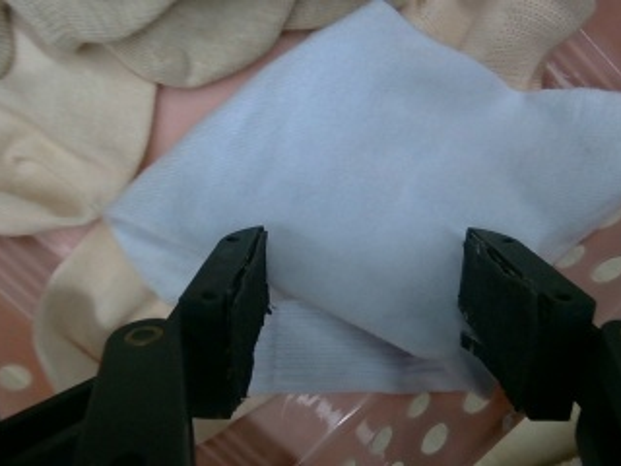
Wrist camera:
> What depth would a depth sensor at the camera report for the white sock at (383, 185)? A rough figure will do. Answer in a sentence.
The camera depth at the white sock at (383, 185) is 4 inches.
